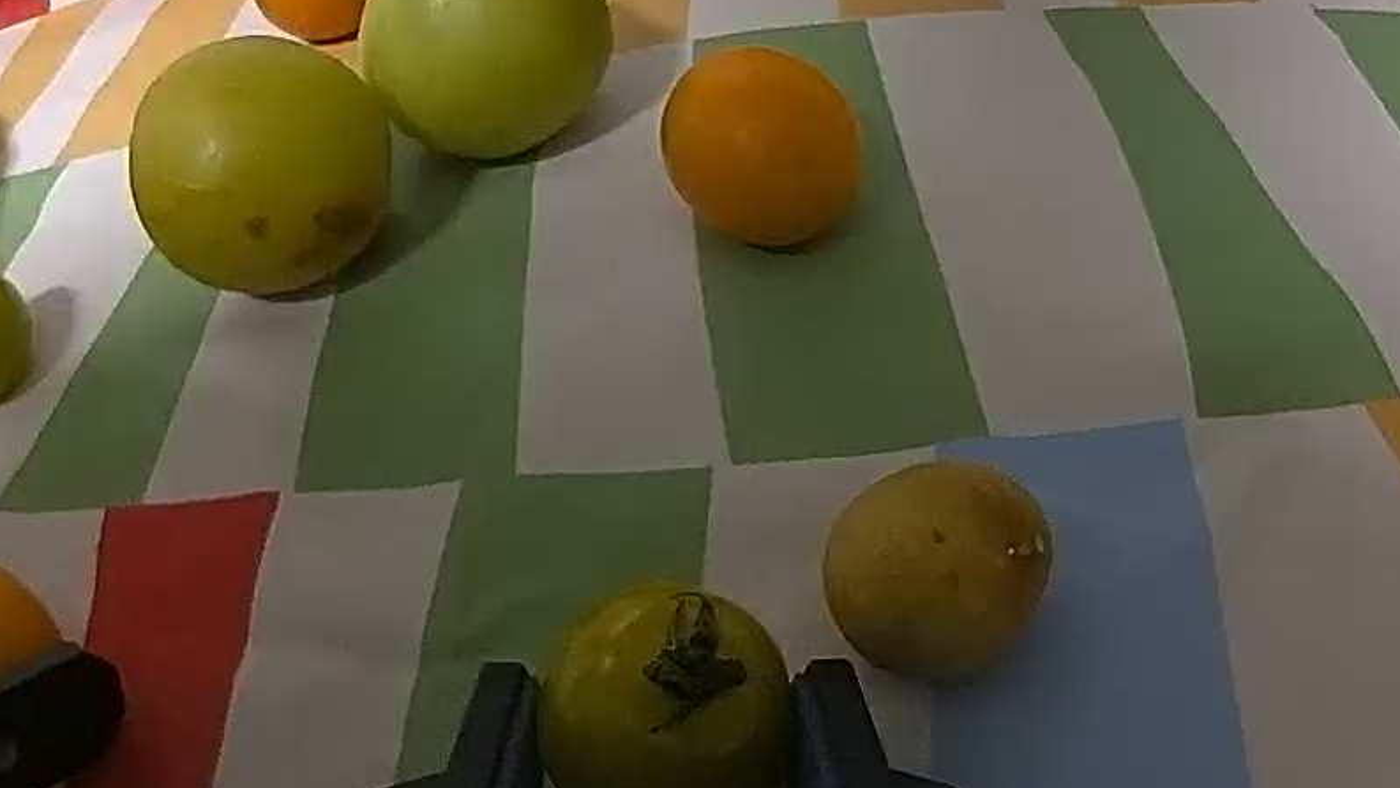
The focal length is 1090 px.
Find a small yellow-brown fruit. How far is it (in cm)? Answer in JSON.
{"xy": [936, 568], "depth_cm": 11.8}
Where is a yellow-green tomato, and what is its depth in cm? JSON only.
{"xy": [668, 709], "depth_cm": 11.0}
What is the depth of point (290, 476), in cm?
17.1
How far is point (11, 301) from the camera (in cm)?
19.4
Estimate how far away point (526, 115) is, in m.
0.197
